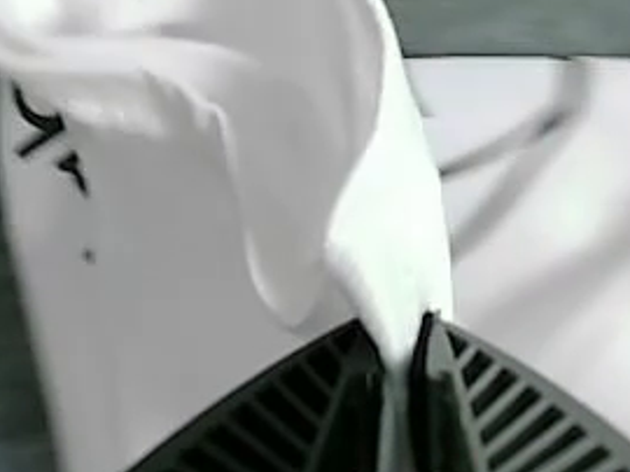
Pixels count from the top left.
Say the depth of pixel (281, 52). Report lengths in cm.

roughly 16.7 centimeters

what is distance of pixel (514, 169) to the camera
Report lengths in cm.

roughly 22.5 centimeters

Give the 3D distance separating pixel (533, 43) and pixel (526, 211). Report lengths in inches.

roughly 1.6 inches

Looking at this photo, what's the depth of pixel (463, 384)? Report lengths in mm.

roughly 111 millimeters

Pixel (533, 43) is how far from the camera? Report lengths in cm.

roughly 23.7 centimeters

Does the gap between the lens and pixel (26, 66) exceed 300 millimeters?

no

